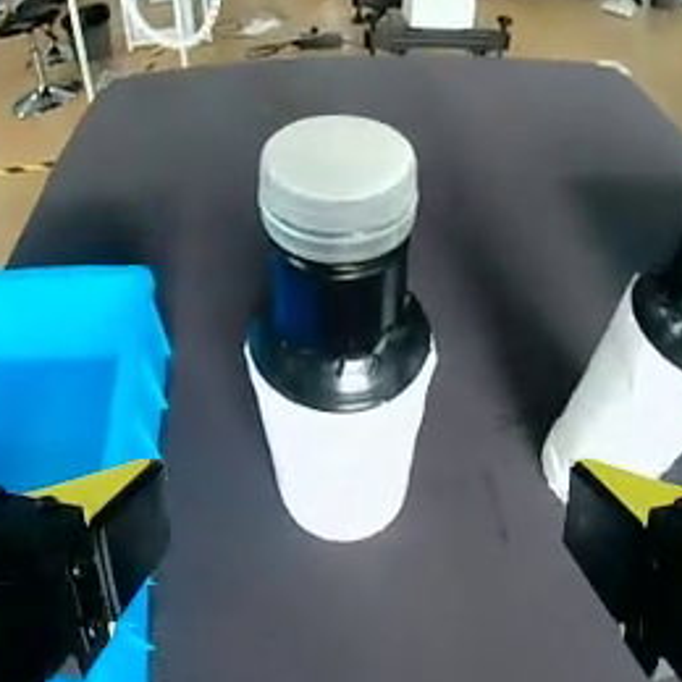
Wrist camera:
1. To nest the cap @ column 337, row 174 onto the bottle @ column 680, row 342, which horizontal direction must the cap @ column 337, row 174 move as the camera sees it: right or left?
Right.
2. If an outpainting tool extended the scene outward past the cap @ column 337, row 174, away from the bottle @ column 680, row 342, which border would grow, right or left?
Left.
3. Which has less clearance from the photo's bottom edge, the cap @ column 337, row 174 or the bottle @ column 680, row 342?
The bottle.
